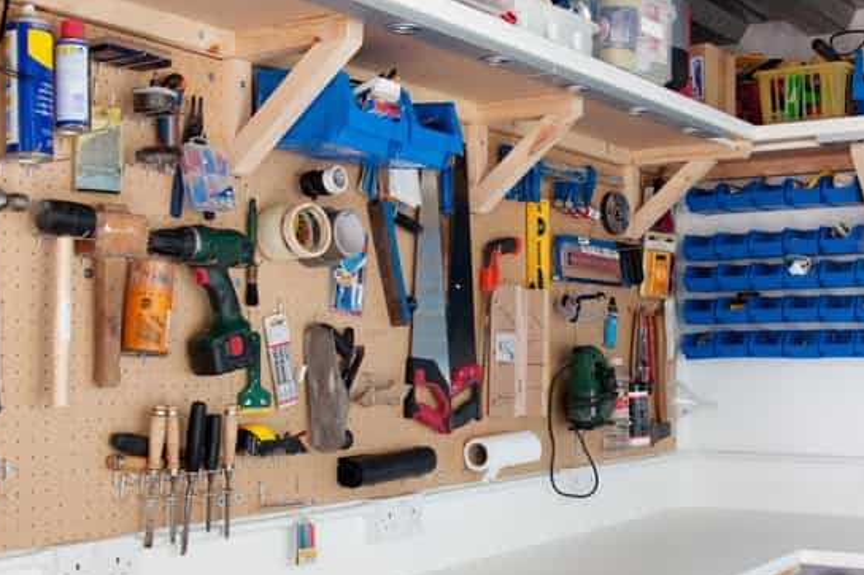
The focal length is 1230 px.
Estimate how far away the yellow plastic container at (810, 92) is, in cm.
345.7
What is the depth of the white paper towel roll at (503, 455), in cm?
283.2
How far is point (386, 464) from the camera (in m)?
2.469
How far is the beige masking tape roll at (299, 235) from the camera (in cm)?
225.2
